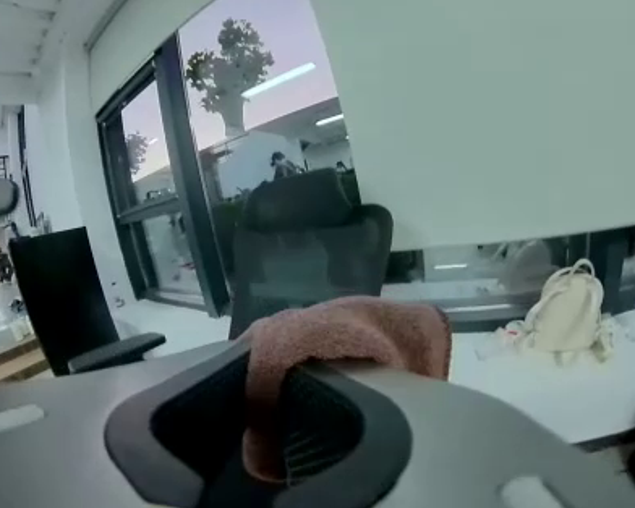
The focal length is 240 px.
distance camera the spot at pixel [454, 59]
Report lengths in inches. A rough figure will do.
around 20 in

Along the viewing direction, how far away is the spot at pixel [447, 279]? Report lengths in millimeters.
around 1094 mm

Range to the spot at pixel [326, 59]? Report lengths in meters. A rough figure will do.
around 0.65 m

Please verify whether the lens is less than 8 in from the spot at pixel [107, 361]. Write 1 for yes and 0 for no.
0

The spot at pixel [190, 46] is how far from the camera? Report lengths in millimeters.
around 822 mm

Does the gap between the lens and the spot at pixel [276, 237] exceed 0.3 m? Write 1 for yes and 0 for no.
1

